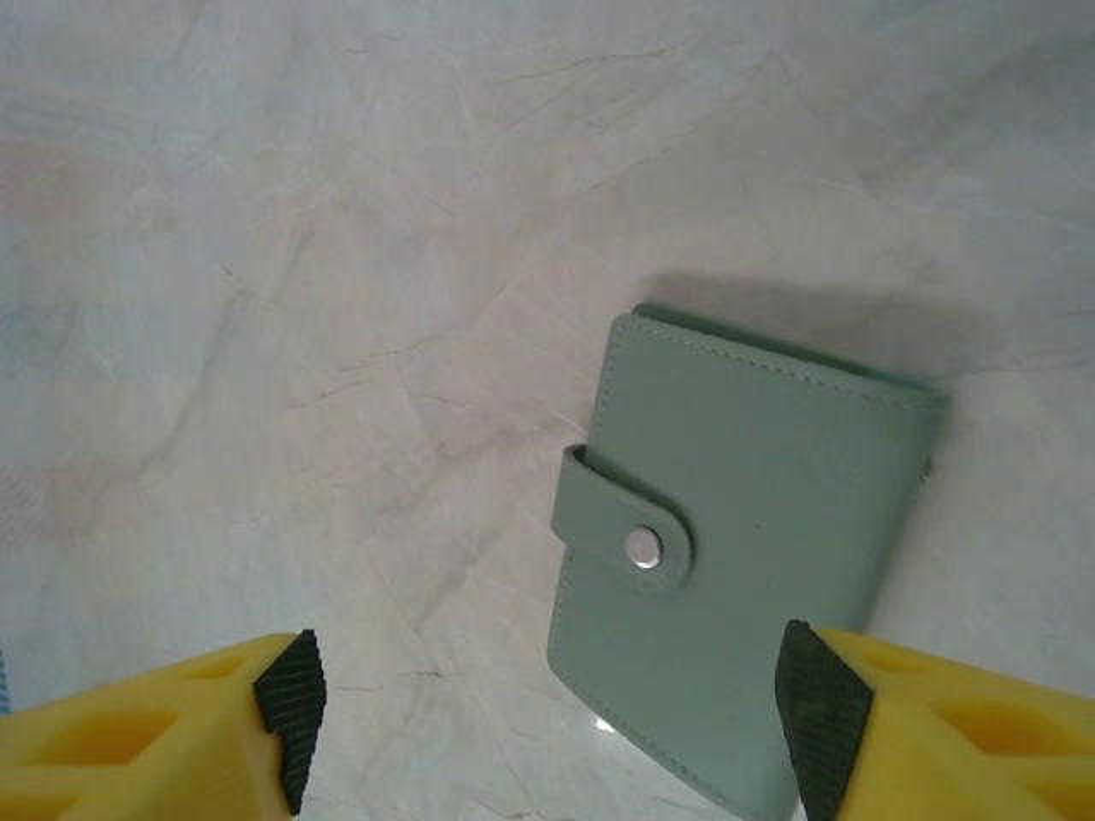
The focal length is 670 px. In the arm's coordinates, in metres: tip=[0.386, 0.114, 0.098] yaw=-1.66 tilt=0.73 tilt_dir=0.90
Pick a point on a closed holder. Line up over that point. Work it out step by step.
Closed holder: at (753, 515)
Where the gripper would land: (739, 547)
Gap right in the picture ~ 0.002 m
Gap up in the picture ~ 0.007 m
Picture right, in the arm's axes = (cos(yaw), sin(yaw)) = (cos(-1.66), sin(-1.66)) = (-0.089, -0.996)
Picture up, in the arm's axes = (-sin(yaw), cos(yaw)) = (0.996, -0.089)
Move = gap right * picture right + gap up * picture up = 0.002 * (-0.089, -0.996) + 0.007 * (0.996, -0.089) = (0.007, -0.003) m
Goal = tip + move = (0.386, 0.114) + (0.007, -0.003) = (0.393, 0.111) m
Length of the move = sqrt(0.007**2 + (-0.003)**2) = 0.008 m
Already lined up (within 0.02 m)? 0.008 < 0.02, so yes
